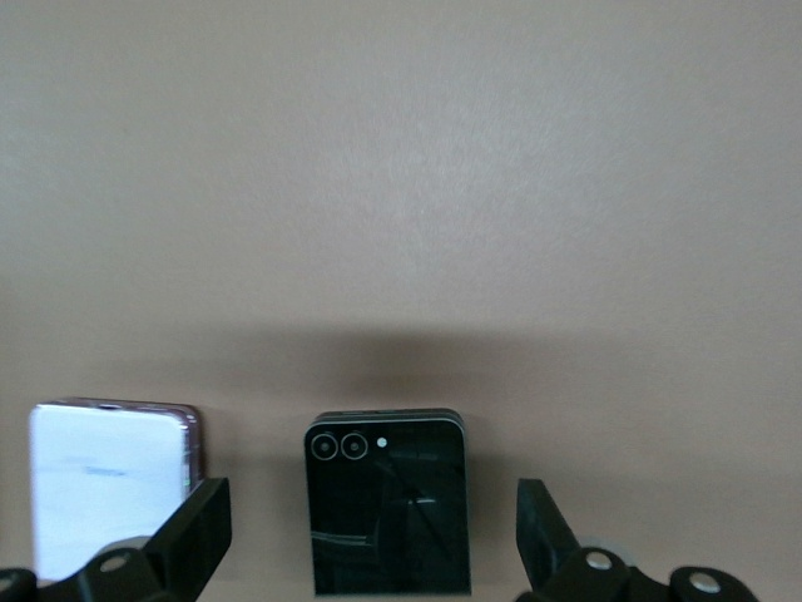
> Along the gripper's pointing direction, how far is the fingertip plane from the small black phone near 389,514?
The along-axis distance from the fingertips to the small black phone near 389,514 works out to 41mm.
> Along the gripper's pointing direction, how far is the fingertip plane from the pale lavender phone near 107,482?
The along-axis distance from the fingertips to the pale lavender phone near 107,482 works out to 53mm.
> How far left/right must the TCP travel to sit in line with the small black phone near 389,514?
The side offset from the fingertips to the small black phone near 389,514 works out to 3mm to the right.
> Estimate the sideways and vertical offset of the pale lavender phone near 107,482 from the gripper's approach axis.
Aligning the claw with the pale lavender phone near 107,482 in the tool frame takes 125mm to the left and 22mm down.
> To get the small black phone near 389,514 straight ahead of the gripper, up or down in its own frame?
In the gripper frame, the vertical direction toward the small black phone near 389,514 is down.
